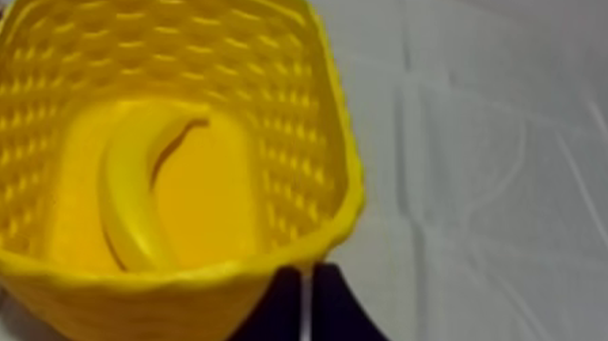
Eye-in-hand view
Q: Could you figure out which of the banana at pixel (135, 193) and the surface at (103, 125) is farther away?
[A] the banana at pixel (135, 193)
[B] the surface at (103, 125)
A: [B] the surface at (103, 125)
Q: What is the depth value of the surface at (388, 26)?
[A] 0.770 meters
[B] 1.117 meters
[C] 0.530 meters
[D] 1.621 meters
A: [C] 0.530 meters
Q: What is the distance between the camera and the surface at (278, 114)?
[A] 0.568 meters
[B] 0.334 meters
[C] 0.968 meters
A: [B] 0.334 meters
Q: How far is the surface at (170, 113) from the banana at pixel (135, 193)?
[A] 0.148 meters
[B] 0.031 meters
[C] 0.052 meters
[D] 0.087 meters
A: [D] 0.087 meters
